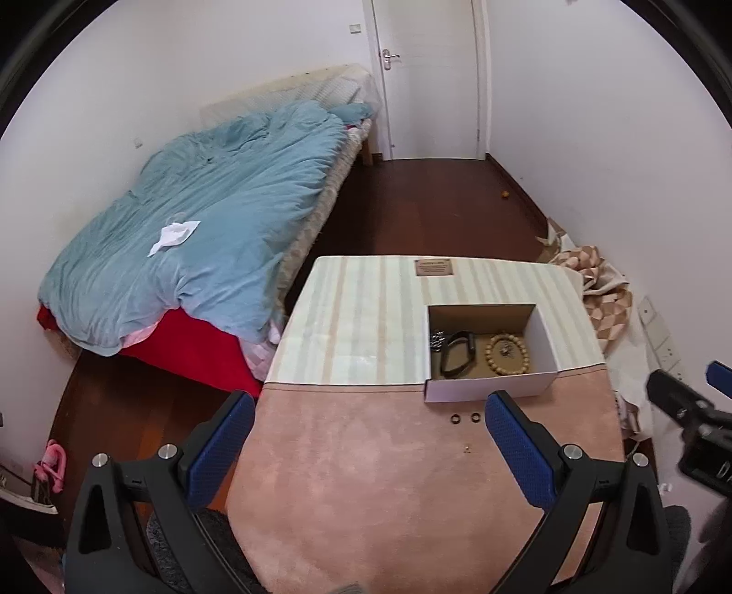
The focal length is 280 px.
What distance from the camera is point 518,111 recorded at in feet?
4.247

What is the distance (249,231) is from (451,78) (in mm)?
2233

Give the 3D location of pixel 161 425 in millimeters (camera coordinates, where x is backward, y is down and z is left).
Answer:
(-823, 458, 818)

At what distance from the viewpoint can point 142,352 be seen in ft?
2.263

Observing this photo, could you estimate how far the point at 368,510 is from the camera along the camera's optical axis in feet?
0.913

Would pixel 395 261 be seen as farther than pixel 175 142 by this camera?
No

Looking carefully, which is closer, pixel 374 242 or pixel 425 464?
pixel 425 464

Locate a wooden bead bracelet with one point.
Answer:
(507,354)

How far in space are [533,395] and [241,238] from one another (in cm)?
55.7

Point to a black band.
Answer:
(456, 354)

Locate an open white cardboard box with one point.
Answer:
(485, 389)

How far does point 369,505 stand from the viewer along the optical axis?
11.11 inches

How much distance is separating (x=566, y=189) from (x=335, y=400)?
4.599 feet

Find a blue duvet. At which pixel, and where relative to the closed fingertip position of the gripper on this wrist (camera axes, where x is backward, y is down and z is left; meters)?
(206,220), offset (-0.357, -0.221, 0.331)

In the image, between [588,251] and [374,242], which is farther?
[374,242]

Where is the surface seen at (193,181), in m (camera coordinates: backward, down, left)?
(-1.007, -0.591, 0.797)

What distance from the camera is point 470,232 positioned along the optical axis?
4.554ft

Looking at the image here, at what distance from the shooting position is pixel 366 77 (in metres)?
1.587

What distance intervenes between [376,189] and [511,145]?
1061 millimetres

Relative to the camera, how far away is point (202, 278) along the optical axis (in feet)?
1.420

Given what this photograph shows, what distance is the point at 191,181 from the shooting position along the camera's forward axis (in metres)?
1.055
